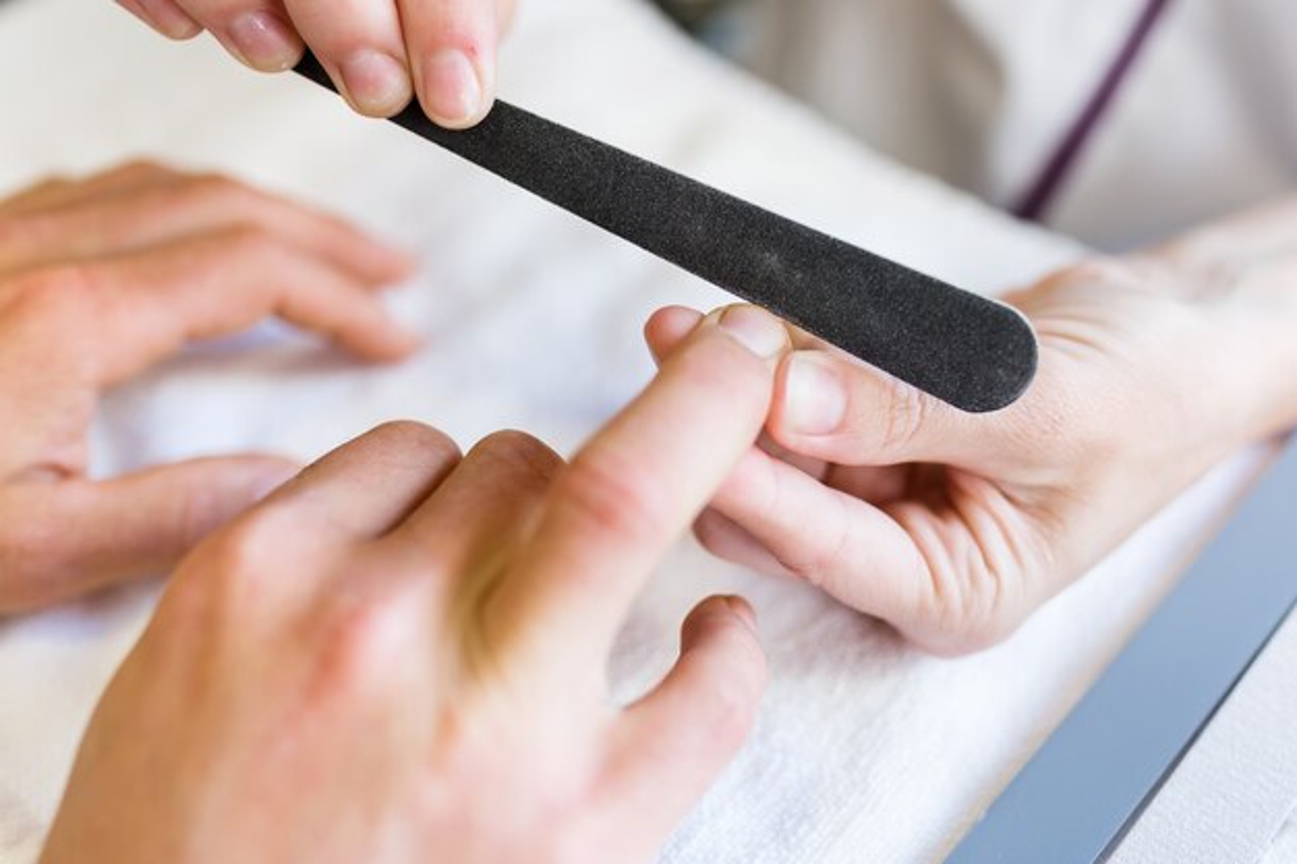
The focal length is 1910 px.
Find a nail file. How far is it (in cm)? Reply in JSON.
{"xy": [757, 260], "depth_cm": 32.8}
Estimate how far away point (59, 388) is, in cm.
41.8
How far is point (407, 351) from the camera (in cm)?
45.4
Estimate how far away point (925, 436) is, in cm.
34.3
